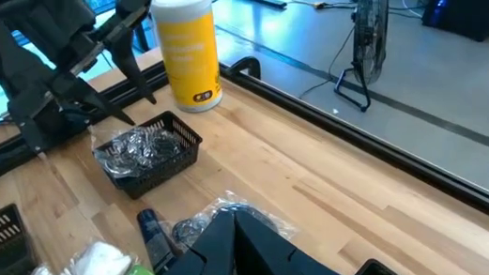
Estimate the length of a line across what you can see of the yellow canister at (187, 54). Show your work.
Real size ≈ 9.8 cm
Endpoints: (163, 57), (215, 51)
Size in pixels = √((215 − 163)² + (57 − 51)²) = 52 px
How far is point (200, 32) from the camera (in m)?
0.52
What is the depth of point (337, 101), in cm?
197.8
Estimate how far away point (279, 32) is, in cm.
276.9
